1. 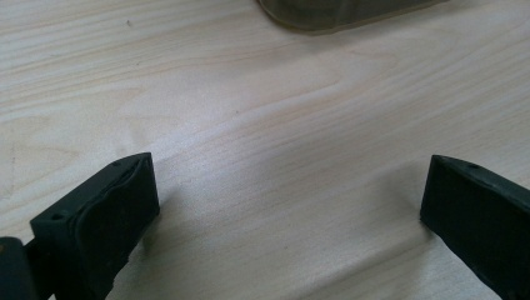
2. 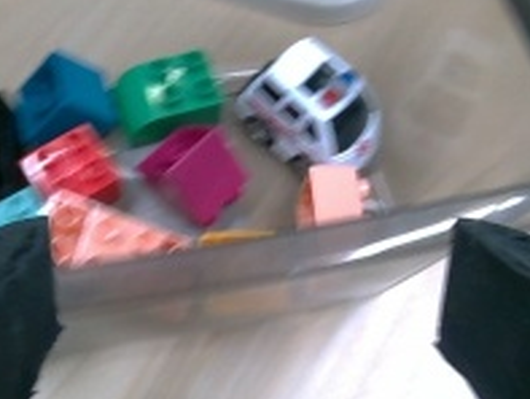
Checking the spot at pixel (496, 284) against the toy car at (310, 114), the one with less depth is the spot at pixel (496, 284).
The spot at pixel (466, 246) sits 96 millimetres from the camera.
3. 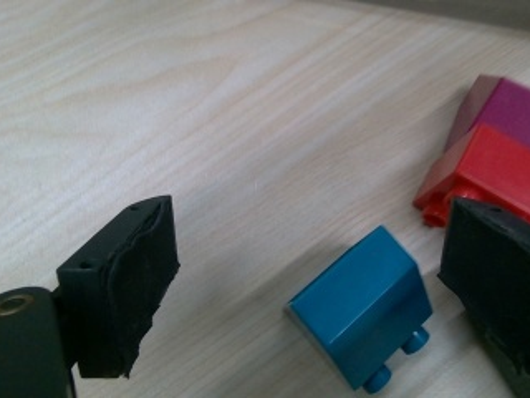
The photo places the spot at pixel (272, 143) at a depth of 134 millimetres.
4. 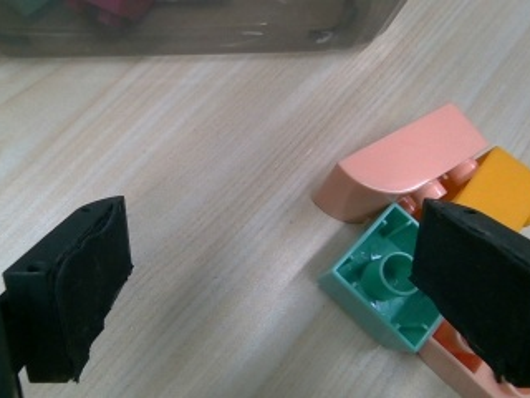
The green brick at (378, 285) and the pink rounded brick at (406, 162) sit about 39 millimetres from each other.
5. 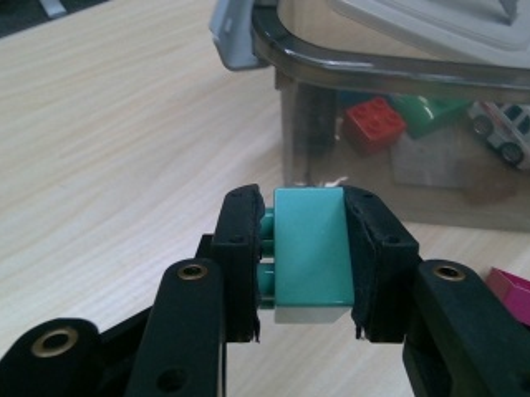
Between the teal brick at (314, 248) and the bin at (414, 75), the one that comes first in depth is the teal brick.
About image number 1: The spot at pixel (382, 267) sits 88 millimetres from the camera.
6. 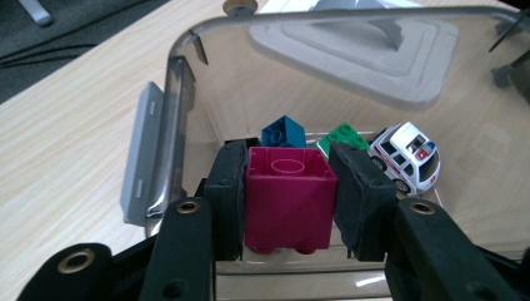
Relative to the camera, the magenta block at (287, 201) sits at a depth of 90 millimetres.
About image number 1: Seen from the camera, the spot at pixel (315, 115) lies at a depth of 115 millimetres.
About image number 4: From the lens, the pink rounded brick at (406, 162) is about 114 millimetres away.
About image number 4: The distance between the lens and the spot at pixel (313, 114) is 153 millimetres.
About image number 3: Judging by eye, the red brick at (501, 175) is 97 millimetres from the camera.
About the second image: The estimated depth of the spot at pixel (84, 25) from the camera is 309 millimetres.
